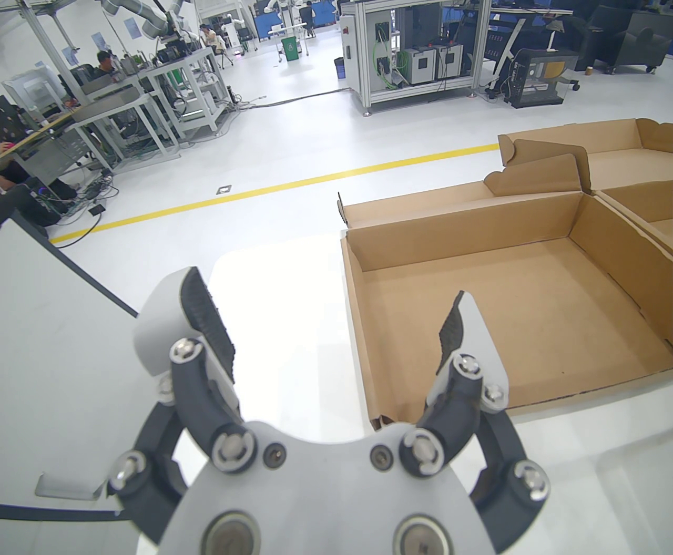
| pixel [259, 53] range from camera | 5.48 metres |
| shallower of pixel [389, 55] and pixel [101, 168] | Pixel [389, 55] |
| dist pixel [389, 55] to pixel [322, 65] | 2.79 metres |
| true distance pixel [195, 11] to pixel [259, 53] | 1.92 metres |
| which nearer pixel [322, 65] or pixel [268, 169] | Pixel [268, 169] |
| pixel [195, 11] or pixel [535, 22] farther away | Pixel [195, 11] |
